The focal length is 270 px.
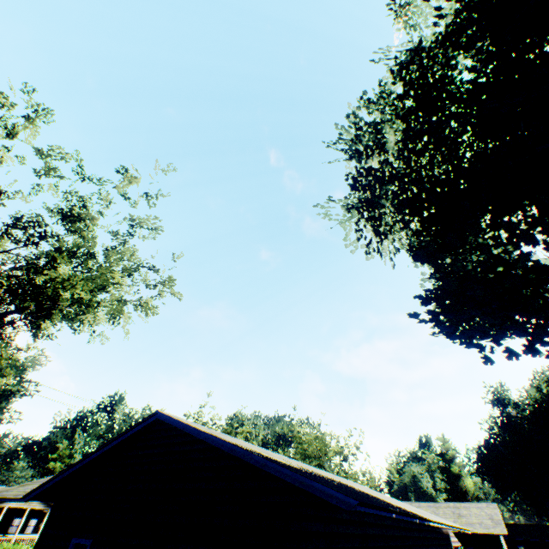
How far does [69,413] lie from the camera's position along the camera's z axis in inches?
3002

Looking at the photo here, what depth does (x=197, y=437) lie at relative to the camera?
8242 mm

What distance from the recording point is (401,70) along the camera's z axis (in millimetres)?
13078

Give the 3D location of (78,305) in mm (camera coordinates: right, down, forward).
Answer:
(-10538, 1683, 14758)

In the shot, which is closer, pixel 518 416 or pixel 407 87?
pixel 407 87

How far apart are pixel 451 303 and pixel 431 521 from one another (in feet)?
24.8

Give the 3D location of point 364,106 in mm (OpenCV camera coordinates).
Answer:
(4899, -9078, 14859)

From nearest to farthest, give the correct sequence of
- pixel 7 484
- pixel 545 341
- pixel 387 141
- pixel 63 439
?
pixel 545 341
pixel 387 141
pixel 63 439
pixel 7 484

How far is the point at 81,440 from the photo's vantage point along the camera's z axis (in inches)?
2475

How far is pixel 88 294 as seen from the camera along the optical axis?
12711 millimetres

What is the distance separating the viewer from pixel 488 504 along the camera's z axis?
26.3 meters

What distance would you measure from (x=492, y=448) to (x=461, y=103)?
78117 millimetres

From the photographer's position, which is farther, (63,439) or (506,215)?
(63,439)

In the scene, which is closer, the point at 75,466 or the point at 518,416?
the point at 75,466

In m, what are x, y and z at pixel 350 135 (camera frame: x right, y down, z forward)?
(5.02, -9.21, 18.14)

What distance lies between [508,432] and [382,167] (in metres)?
79.2

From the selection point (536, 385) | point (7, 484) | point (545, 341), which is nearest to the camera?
point (545, 341)

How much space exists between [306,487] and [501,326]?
25.9ft

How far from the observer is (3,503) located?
32312mm

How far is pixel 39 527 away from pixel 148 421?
50.0 metres

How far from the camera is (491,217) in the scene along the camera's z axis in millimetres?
10422

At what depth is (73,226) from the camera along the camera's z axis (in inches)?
551

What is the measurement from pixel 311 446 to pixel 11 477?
86.3 metres
